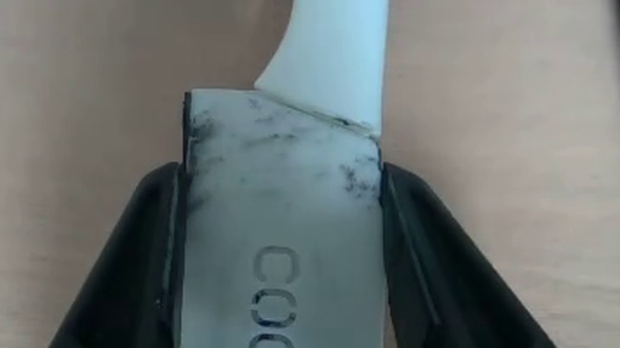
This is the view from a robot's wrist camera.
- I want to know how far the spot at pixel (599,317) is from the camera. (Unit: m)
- 0.129 metres.
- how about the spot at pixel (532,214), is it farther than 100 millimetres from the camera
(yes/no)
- Yes.
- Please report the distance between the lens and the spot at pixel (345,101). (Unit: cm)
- 12.0 centimetres.
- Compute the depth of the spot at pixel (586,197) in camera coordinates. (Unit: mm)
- 138 millimetres.
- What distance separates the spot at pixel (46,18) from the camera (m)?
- 0.141 metres.
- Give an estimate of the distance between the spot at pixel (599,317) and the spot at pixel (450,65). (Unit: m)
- 0.067 metres.
